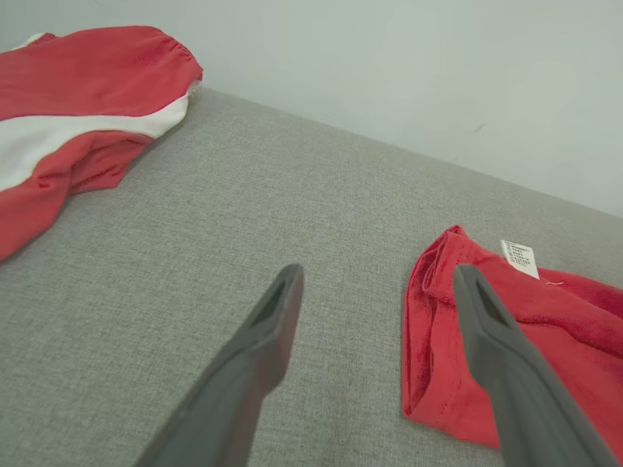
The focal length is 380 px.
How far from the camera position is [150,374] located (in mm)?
174

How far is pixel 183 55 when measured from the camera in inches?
14.30

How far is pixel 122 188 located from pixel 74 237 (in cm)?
4.8

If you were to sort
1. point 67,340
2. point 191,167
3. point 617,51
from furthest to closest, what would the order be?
point 617,51
point 191,167
point 67,340

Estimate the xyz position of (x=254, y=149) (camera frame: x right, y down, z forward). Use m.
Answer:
(-0.045, -0.069, 0.322)

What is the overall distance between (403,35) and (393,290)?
408mm

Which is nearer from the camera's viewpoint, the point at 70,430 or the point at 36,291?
the point at 70,430

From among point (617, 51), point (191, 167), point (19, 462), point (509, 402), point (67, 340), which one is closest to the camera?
point (509, 402)

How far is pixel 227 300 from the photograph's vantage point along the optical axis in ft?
0.673

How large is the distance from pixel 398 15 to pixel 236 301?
0.448m

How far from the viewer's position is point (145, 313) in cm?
19.4

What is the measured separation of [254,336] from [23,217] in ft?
0.608

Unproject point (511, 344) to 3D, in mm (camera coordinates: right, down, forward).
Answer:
(39, 22, 70)

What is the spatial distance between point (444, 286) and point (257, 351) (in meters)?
0.152

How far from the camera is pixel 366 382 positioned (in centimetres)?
18.3

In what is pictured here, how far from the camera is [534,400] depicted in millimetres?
61

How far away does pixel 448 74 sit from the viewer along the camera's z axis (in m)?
0.512

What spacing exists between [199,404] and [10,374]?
141mm

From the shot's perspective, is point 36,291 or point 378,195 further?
point 378,195

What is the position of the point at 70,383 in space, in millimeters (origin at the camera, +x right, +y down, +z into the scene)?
(-97, 61, 168)

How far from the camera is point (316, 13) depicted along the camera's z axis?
498 millimetres

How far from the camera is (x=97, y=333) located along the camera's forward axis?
184mm

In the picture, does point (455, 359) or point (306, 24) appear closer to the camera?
point (455, 359)
